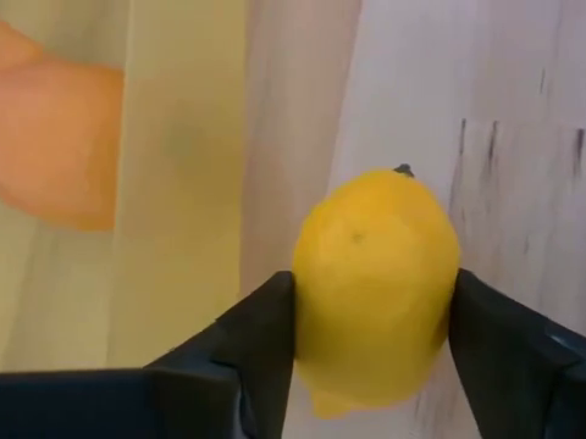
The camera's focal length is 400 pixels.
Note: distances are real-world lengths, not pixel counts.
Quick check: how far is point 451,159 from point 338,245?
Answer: 6 centimetres
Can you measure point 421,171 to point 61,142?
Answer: 11 centimetres
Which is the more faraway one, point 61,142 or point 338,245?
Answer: point 61,142
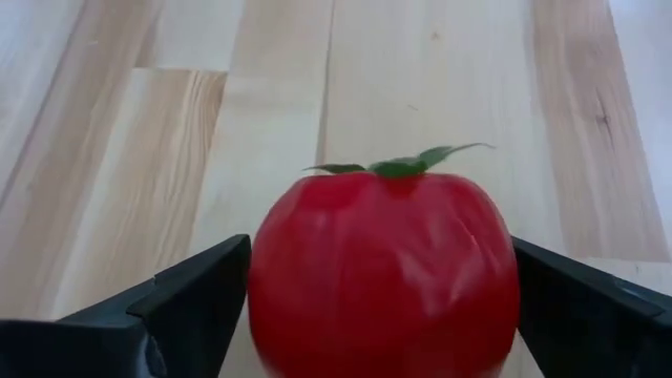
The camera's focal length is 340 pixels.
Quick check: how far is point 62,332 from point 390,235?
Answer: 6 centimetres
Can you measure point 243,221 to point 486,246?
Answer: 9 centimetres
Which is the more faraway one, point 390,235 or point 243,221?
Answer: point 243,221
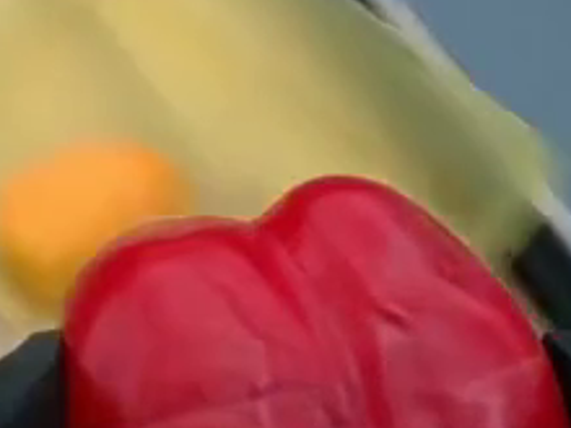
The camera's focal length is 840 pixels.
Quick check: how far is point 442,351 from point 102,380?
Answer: 4 centimetres
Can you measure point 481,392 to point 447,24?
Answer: 154 centimetres
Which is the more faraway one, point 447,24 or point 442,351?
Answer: point 447,24
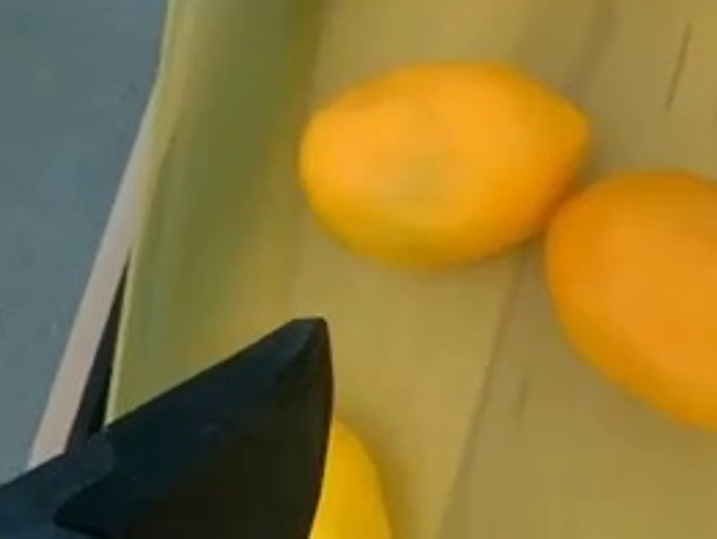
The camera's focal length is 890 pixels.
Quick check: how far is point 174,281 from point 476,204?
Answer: 8 centimetres
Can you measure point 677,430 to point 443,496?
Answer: 7 centimetres
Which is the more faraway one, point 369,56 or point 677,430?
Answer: point 369,56
